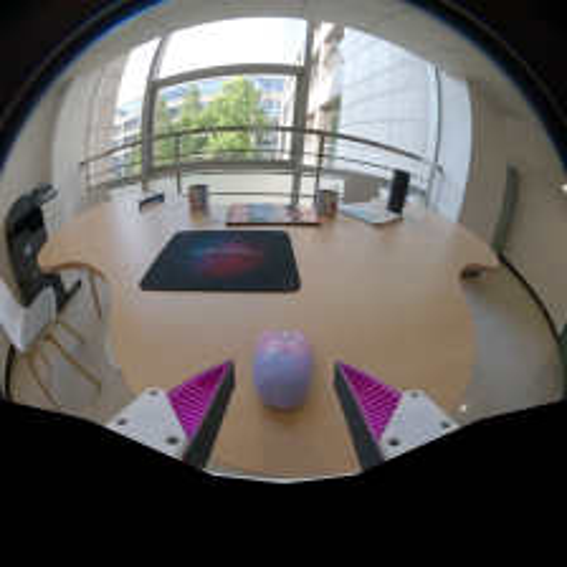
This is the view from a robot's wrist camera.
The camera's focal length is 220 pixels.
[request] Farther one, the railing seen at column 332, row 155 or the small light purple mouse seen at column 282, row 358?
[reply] railing
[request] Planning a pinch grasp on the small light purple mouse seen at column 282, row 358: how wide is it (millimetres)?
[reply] 56
